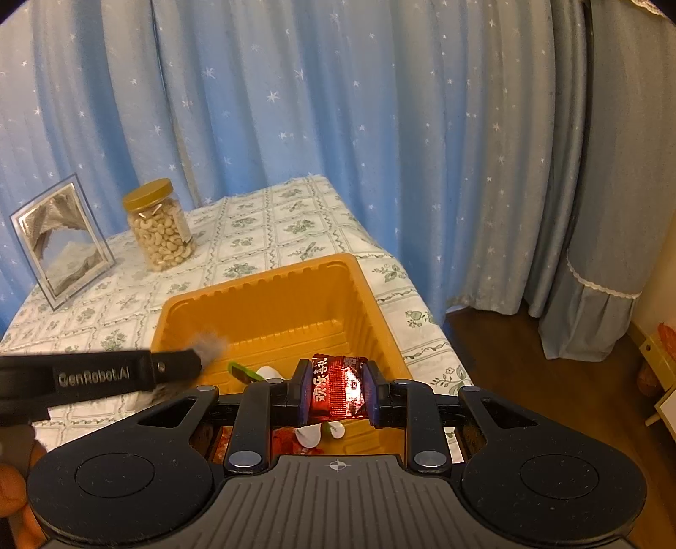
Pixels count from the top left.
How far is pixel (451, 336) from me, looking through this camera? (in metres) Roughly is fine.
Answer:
1.25 metres
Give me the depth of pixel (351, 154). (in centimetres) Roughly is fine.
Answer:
82 centimetres
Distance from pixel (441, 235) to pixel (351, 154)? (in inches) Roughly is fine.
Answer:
14 inches
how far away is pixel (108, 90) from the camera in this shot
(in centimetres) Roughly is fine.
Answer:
53 centimetres
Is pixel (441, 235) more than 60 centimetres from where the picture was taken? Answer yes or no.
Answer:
yes
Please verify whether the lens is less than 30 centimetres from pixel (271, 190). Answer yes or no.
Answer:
no
